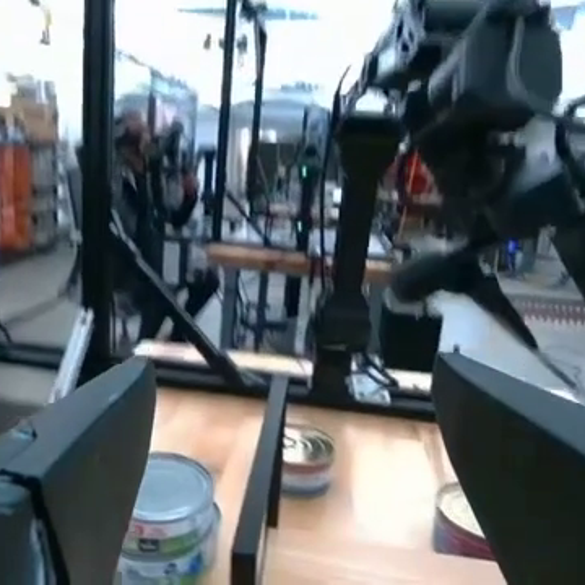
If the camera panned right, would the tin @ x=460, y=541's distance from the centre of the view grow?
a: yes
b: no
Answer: b: no
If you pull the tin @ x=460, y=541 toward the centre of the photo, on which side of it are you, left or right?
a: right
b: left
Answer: b: left
